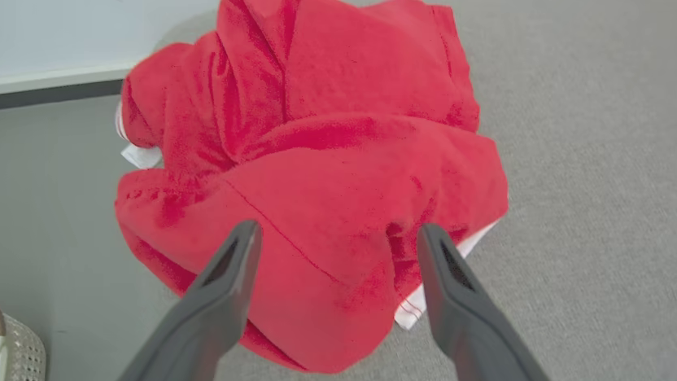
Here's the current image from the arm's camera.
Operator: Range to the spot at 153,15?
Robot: I'd estimate 621 mm.
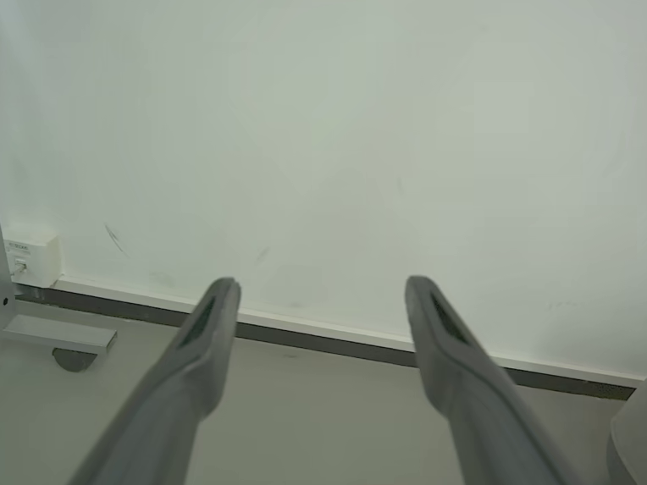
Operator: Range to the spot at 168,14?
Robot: I'd estimate 560 mm.
